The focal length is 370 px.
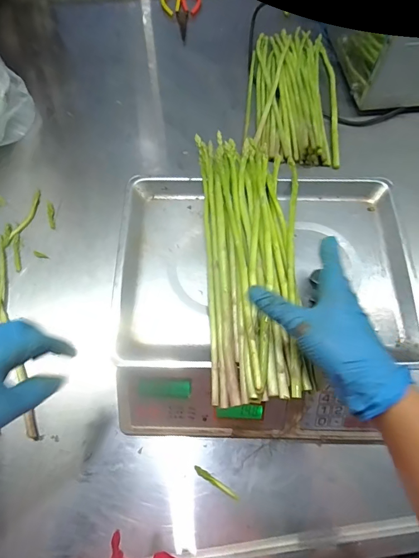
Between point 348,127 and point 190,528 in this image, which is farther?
point 348,127

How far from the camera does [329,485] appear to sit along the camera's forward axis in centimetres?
42.9

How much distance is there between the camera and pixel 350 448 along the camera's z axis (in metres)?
0.440

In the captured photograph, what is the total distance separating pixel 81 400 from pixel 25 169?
0.454 m

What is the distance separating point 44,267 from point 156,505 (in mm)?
357

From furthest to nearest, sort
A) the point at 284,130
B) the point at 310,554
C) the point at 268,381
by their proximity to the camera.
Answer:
1. the point at 284,130
2. the point at 310,554
3. the point at 268,381

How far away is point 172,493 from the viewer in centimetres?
42.7

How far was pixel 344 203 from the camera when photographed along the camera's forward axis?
1.573 ft

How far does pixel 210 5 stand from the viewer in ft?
2.567

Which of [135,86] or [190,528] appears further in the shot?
[135,86]

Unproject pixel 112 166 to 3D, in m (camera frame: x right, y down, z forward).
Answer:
(-0.166, -0.194, 0.632)

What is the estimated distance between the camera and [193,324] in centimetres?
40.9

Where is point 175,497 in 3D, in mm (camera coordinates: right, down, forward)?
(-40, 253, 425)

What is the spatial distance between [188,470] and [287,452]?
4.79 inches

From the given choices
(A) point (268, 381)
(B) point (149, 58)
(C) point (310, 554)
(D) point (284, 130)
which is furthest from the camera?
(B) point (149, 58)

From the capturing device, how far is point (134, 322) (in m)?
0.405

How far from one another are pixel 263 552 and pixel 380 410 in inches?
9.96

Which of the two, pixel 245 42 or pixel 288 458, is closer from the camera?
pixel 288 458

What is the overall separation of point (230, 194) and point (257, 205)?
3.7cm

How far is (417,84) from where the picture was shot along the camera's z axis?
633mm

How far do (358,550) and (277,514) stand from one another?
3.49 inches

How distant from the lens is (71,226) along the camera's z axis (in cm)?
57.9

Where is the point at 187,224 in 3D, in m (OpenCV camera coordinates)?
(-0.028, -0.069, 0.463)
